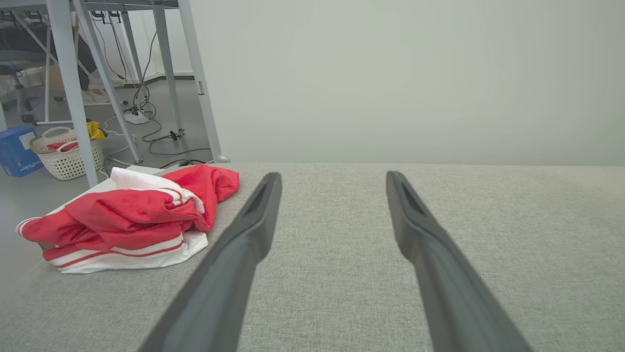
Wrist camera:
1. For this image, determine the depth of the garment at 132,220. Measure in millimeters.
253 millimeters
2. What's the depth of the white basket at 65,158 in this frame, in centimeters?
115.6 centimeters
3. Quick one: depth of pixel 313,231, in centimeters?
31.7 centimeters
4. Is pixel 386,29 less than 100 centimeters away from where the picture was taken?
yes
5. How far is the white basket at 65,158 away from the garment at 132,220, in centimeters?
129.0 centimeters
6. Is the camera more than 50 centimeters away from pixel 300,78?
yes
